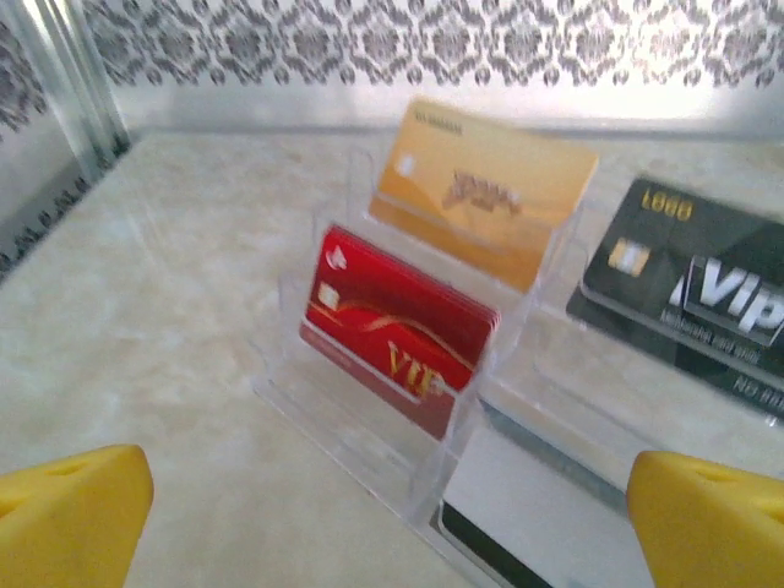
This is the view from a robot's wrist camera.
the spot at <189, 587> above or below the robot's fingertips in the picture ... below
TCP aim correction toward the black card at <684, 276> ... right 9.6 cm, up 1.0 cm
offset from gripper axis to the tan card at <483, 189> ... right 3.8 cm, up 2.7 cm
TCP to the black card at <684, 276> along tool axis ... 7.4 cm
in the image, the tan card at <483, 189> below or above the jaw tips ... above
